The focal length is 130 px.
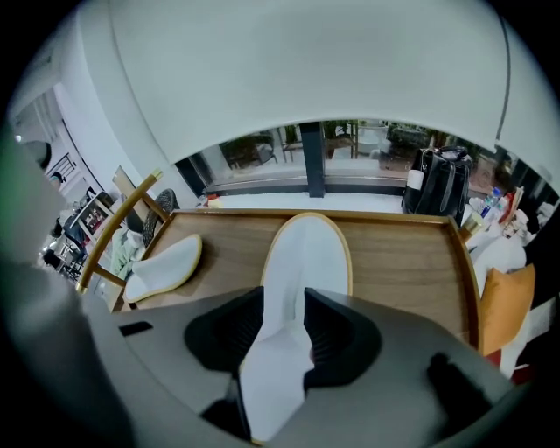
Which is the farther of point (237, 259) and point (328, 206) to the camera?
point (328, 206)

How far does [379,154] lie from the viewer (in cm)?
65.5

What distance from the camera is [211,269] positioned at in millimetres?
197

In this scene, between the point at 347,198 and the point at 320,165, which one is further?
the point at 347,198

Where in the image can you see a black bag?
(441,182)

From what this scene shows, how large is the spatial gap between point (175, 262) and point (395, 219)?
0.392m

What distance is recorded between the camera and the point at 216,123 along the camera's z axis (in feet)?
1.480

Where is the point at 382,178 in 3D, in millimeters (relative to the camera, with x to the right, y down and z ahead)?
(542, -244, 598)

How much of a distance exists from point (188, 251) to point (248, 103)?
0.516 m

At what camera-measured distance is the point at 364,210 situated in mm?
564

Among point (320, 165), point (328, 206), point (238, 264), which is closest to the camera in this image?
point (238, 264)

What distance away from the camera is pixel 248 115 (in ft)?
1.343

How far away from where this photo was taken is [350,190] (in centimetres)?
64.1

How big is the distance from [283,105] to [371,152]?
2.057 ft

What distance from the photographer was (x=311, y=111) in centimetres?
35.6

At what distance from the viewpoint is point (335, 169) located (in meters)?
0.740

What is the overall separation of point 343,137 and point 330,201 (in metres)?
0.407

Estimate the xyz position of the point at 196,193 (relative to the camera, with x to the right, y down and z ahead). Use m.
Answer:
(-0.702, -0.244, 0.948)
